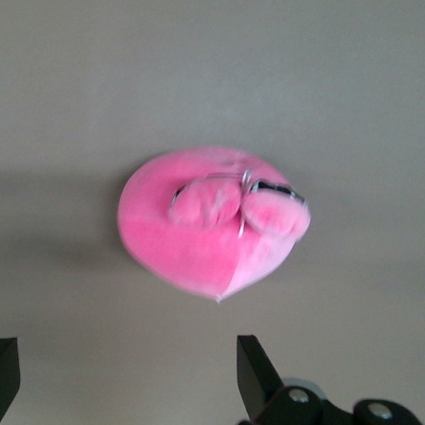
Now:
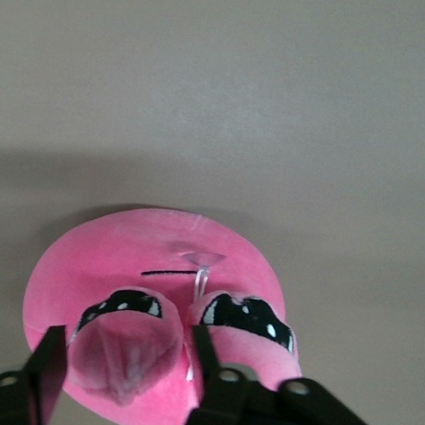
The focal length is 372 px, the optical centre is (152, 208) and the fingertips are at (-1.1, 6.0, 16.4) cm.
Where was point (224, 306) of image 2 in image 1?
[263, 183]
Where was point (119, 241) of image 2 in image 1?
[189, 160]
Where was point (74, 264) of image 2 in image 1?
[160, 173]
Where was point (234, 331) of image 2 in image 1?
[271, 192]
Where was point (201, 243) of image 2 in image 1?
[244, 162]
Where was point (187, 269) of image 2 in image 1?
[237, 172]
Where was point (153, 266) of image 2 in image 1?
[215, 170]
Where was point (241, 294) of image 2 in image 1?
[274, 181]
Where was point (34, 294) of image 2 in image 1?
[131, 195]
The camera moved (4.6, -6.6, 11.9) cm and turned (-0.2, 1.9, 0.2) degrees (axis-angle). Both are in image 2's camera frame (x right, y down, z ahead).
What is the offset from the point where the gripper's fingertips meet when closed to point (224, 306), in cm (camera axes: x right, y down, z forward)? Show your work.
In image 1: (263, 183)
Lens distortion: small
Corrected for the turn = (263, 183) rotated by (0.2, -1.9, -0.2) degrees = (250, 182)
Parallax in y = 182 - 306 = -124 px
Pixels from centre = 182 - 208 = -26 px
Depth = (focal length * move down - pixels from centre * move ahead) / parallax = (372 * (-6.6) - (-26) * 11.9) / (-124) = (-2455.2 - (-309.4)) / (-124) = -2145.8 / (-124) = 17.3 cm
Right of the camera = (x - centre x) * depth / focal length = (224 - 152) * 17.3 / 372 = 3.3 cm
Down from the camera = (y - centre y) * depth / focal length = (306 - 208) * 17.3 / 372 = 4.6 cm
From the fingertips = (right, down, depth) - fingertips = (3.3, 4.6, 17.3) - (-1.1, 6.0, 16.4) = (4.4, -1.4, 0.9) cm
Would closing now pinch that exact spot? maybe
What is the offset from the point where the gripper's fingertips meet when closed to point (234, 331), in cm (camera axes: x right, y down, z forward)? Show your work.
In image 1: (271, 192)
Lens distortion: small
Corrected for the turn = (271, 192) rotated by (0.2, -1.9, -0.2) degrees = (257, 190)
Parallax in y = 190 - 331 = -141 px
Pixels from centre = 190 - 208 = -18 px
Depth = (focal length * move down - pixels from centre * move ahead) / parallax = (372 * (-6.6) - (-18) * 11.9) / (-141) = (-2455.2 - (-214.2)) / (-141) = -2241 / (-141) = 15.9 cm
Right of the camera = (x - centre x) * depth / focal length = (234 - 152) * 15.9 / 372 = 3.5 cm
Down from the camera = (y - centre y) * depth / focal length = (331 - 208) * 15.9 / 372 = 5.3 cm
From the fingertips = (right, down, depth) - fingertips = (3.5, 5.3, 15.9) - (-1.1, 6.0, 16.4) = (4.6, -0.7, -0.5) cm
Would closing now pinch that exact spot? maybe
